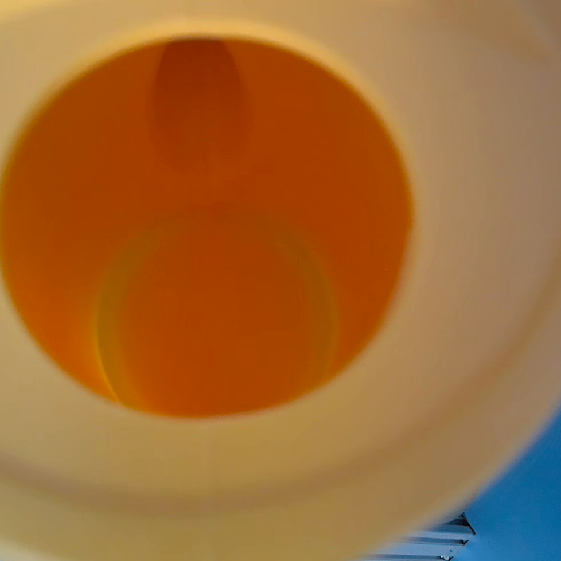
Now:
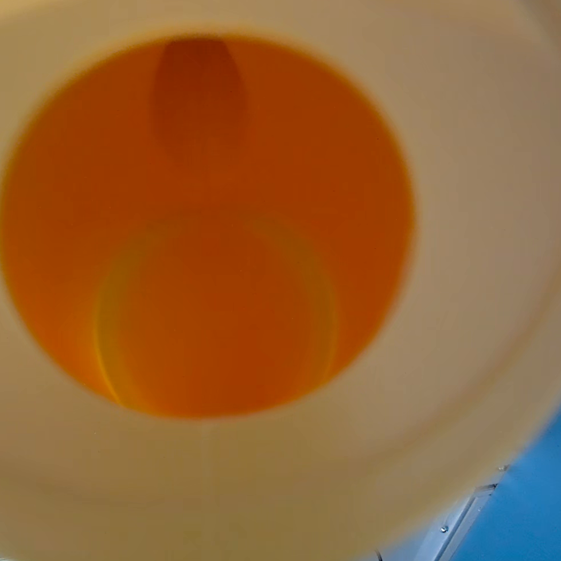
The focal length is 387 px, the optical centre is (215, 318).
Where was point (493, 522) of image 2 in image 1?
out of view
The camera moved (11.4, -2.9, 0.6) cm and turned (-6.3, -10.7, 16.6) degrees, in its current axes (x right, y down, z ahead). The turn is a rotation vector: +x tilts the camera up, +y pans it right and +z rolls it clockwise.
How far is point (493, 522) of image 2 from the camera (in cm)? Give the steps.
Match in image 1: out of view, so can't triangulate
Depth by eye ≈ 46.2 cm
